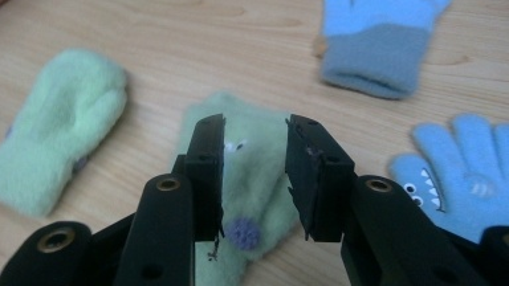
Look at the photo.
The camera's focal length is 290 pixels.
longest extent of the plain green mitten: 0.106 m
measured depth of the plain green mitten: 0.178 m
